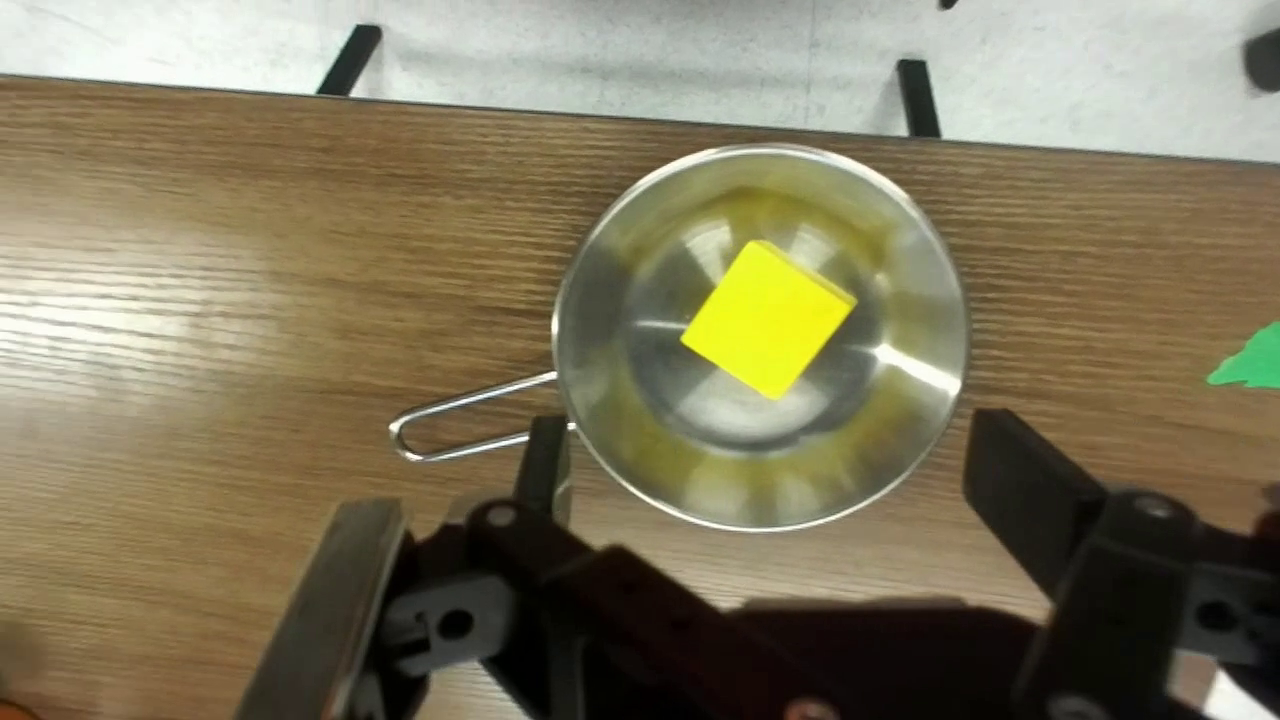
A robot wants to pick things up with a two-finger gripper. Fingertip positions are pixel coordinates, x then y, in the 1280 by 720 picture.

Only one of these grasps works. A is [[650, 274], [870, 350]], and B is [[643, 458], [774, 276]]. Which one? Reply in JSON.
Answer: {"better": "A", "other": "finger_hits_object"}

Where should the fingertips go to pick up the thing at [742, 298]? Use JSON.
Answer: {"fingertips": [[687, 260], [833, 357]]}

